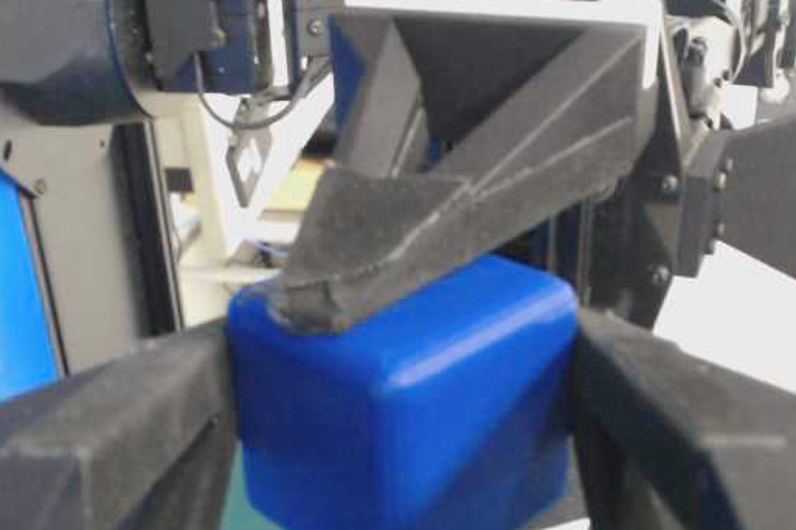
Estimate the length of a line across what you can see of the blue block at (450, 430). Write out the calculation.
True span ≈ 4.5 cm
Endpoints: (245, 455), (567, 416)
Span in pixels = √((567 − 245)² + (455 − 416)²) = 324 px
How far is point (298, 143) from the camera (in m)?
1.26
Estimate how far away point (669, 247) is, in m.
0.23
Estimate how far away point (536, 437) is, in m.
0.14
